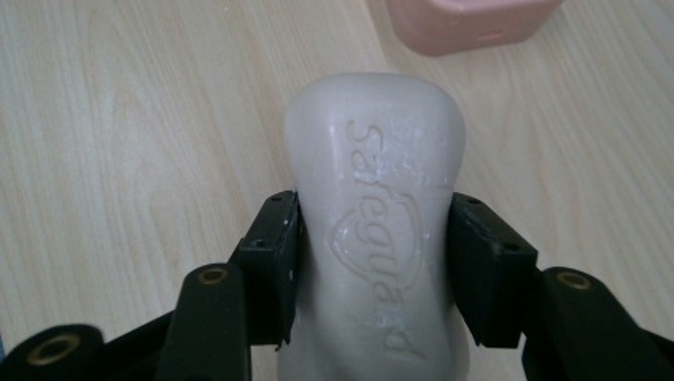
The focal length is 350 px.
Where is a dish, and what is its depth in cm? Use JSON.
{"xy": [468, 24], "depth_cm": 16.1}
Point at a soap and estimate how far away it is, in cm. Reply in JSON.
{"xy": [374, 215], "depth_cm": 7.1}
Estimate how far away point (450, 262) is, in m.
0.081
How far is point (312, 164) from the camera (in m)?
0.076
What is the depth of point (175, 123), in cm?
16.2
